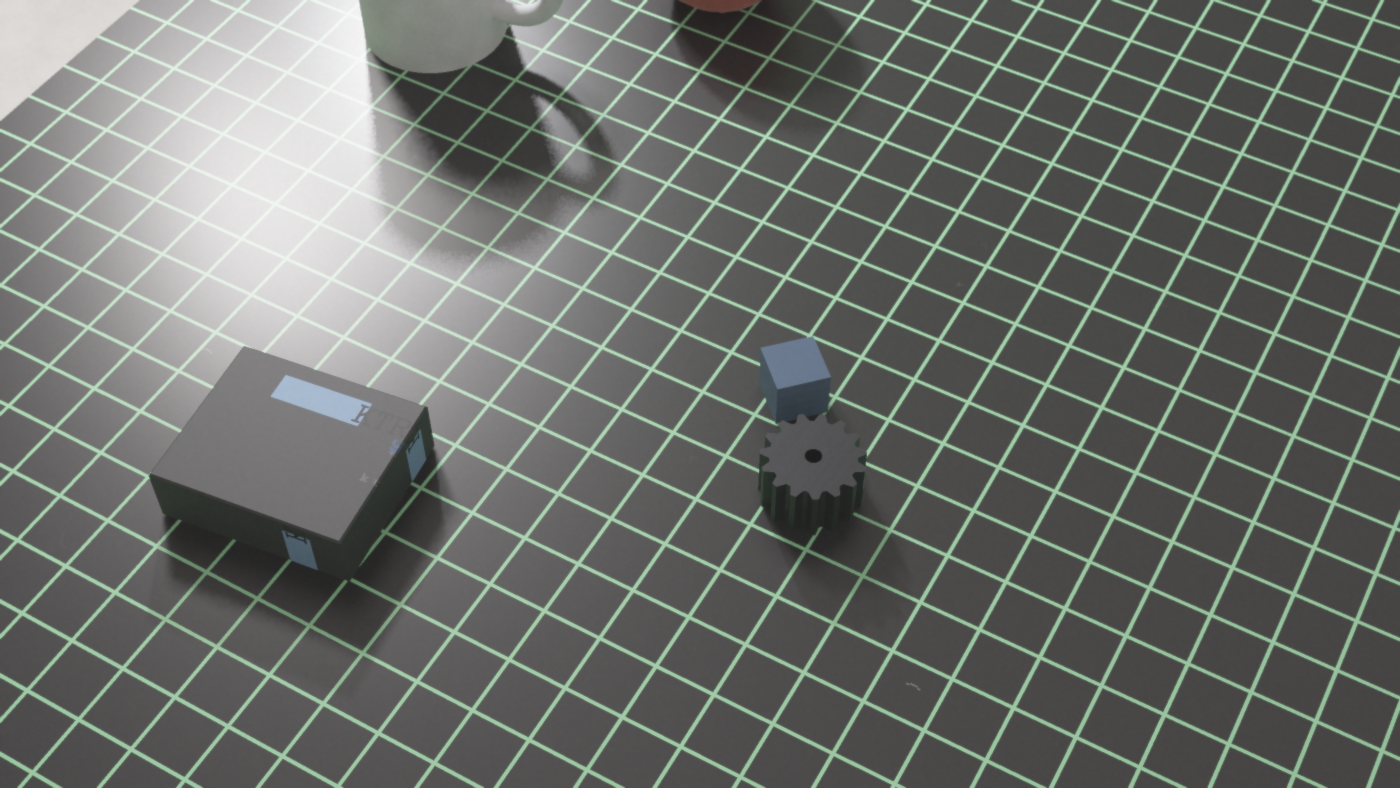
The cube at (794,379) and the surface at (807,441): distance? Use a full sentence. -> The actual distance between the cube at (794,379) and the surface at (807,441) is close to 32 mm.
i need the depth for the box at (294,462)
Use a full sentence. -> The camera is separated from the box at (294,462) by 721 mm.
Is the cube at (794,379) more than 2000 mm from where the picture was taken? Write 1 for yes and 0 for no. -> 0
